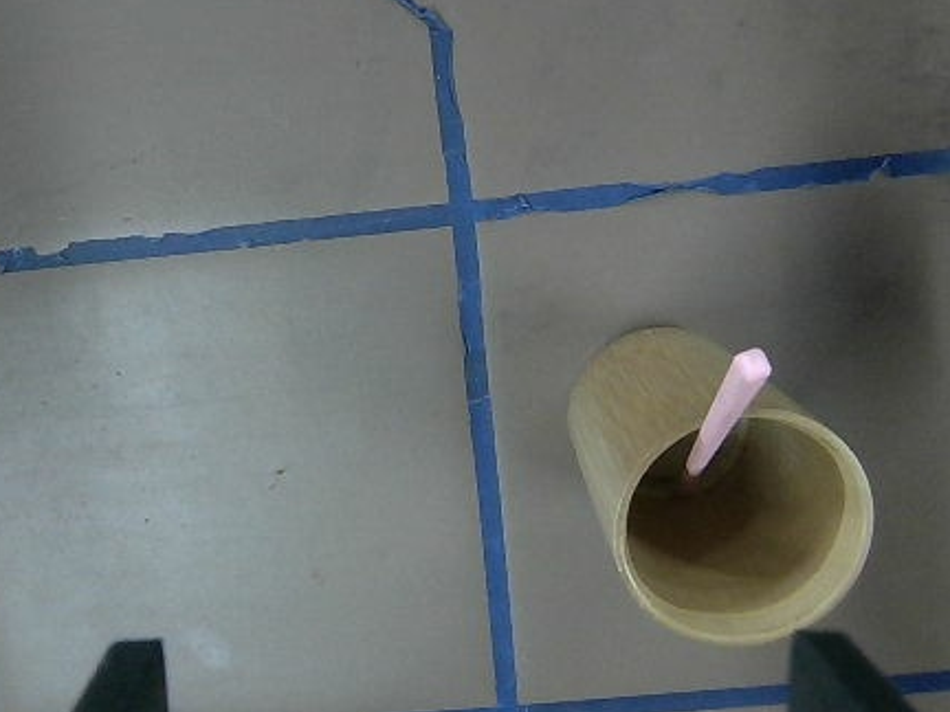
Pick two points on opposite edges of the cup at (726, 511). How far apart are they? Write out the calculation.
Actual size ≈ 13.1 cm
Endpoints: (573, 396), (840, 597)
Size in pixels = √((840 - 573)² + (597 - 396)²) = 334 px
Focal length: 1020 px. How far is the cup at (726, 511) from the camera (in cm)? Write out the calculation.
Depth = focal length × actual size / size in pixels = 1020 × 13.1 / 334 = 40.0 cm
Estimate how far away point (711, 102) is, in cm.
42.8
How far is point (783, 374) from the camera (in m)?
0.446
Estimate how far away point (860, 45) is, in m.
0.422
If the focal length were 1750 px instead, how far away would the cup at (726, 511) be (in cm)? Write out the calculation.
Depth = focal length × actual size / size in pixels = 1750 × 13.1 / 334 = 68.6 cm
